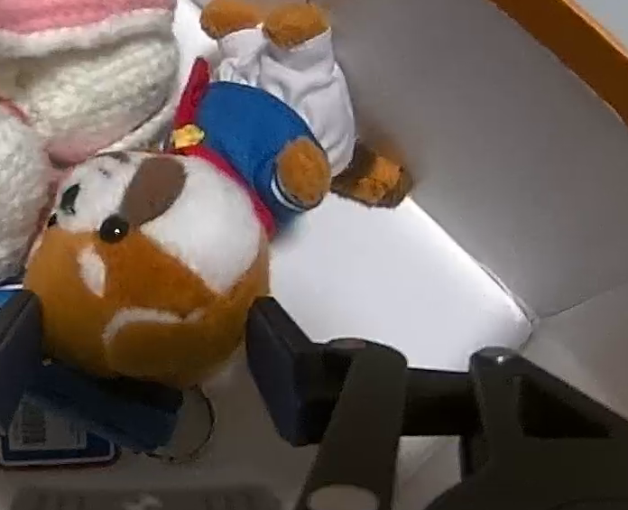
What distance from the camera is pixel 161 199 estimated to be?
0.127m

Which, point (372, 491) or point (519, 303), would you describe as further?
point (519, 303)

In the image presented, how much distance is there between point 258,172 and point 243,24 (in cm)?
5.6

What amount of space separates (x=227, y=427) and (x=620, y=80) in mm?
138

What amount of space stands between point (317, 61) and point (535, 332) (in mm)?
112

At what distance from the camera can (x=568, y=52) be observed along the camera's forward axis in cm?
12.9

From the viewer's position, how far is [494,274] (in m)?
0.218

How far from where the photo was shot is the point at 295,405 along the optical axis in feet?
0.322

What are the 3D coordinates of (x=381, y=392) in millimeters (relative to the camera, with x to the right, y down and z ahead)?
(9, 18, 87)

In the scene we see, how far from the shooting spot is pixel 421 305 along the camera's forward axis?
21.9cm

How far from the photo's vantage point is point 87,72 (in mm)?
154

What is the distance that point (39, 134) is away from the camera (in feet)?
0.506

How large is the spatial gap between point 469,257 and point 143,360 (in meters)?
0.128

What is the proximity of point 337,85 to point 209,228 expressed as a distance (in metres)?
0.073

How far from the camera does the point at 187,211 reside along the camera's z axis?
0.414 feet

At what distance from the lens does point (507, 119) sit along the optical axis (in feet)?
0.514

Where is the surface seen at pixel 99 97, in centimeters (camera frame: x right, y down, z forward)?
(-5.2, -3.9, 15.6)

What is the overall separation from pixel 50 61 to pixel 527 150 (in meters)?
0.120

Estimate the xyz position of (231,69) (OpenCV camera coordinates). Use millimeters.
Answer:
(-22, -52, 183)
